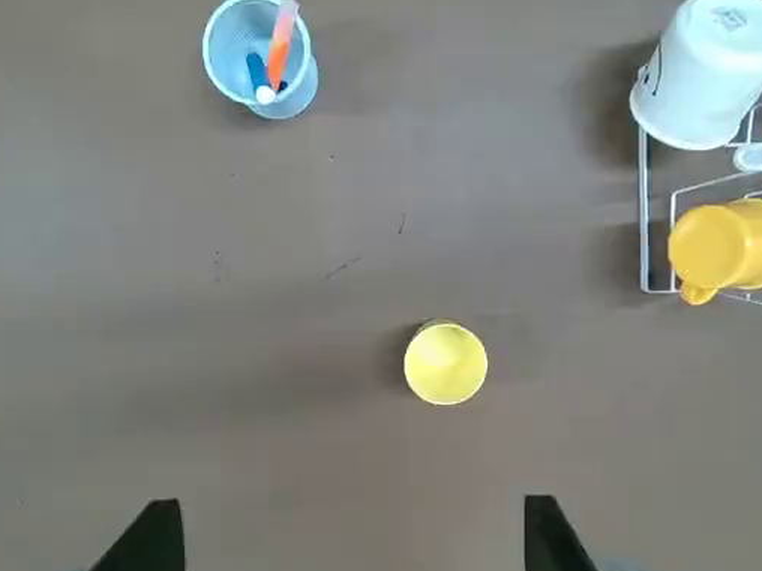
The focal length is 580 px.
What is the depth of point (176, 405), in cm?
63.1
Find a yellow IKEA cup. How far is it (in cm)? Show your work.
Position in the image: (444, 363)
Edge pixels: (404, 363), (488, 363)
Apparent size = 488 - 404 = 84 px
Real size ≈ 7.9 cm
Depth = focal length × real size / apparent size = 580 × 7.9 / 84 = 54.5 cm
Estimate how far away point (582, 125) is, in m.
0.57
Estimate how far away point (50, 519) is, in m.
0.65
